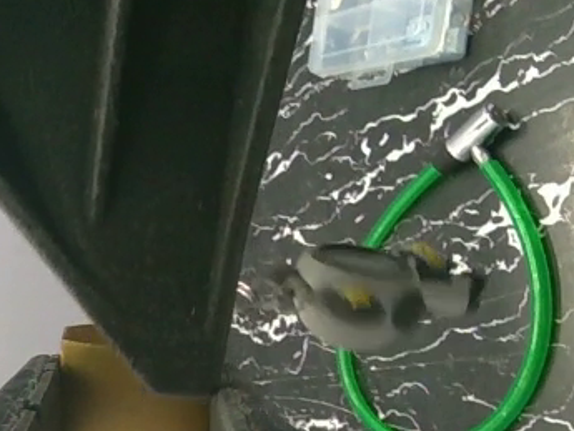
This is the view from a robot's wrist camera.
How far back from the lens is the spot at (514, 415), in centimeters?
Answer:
50.7 centimeters
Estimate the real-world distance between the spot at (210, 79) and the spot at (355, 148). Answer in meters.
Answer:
0.567 meters
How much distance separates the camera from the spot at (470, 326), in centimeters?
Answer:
55.0 centimeters
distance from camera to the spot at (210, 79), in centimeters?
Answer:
10.7 centimeters
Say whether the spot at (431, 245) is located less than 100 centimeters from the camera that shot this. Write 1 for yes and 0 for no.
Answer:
1
